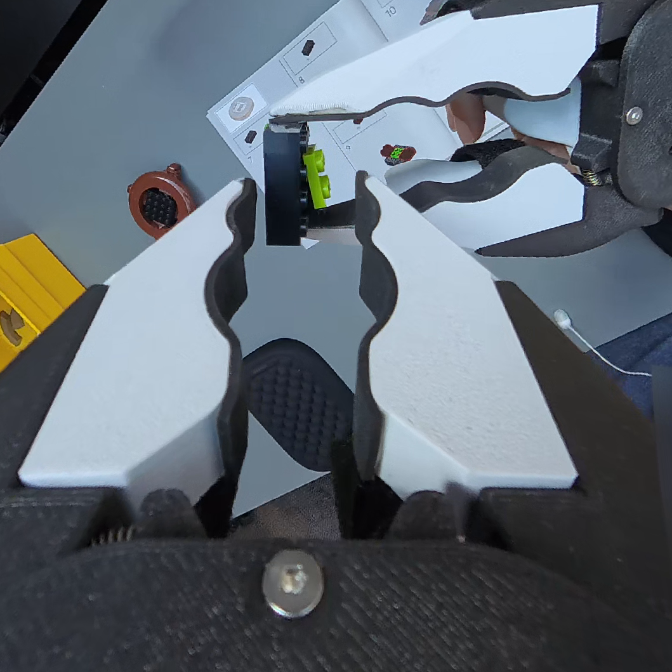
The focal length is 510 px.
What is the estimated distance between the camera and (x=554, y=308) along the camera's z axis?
20.66 inches

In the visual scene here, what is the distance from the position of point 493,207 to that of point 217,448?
0.129m

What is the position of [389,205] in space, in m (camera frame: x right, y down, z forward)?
(0.012, -0.031, 0.114)

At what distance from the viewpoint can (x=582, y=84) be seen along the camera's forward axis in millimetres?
168

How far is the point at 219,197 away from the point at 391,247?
43 mm

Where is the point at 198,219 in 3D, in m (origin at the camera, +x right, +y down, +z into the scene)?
(-0.030, -0.026, 0.108)

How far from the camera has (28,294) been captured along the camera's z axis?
567 millimetres

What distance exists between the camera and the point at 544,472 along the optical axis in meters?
0.070

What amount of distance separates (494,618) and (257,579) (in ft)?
0.074

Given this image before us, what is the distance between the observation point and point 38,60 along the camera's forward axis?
19.16 inches

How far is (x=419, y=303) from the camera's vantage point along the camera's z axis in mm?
91

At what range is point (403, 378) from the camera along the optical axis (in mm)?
80

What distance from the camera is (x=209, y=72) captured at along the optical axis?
18.06 inches

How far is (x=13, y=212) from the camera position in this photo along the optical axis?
23.80 inches

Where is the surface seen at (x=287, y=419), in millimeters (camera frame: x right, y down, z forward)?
(-61, 92, 663)
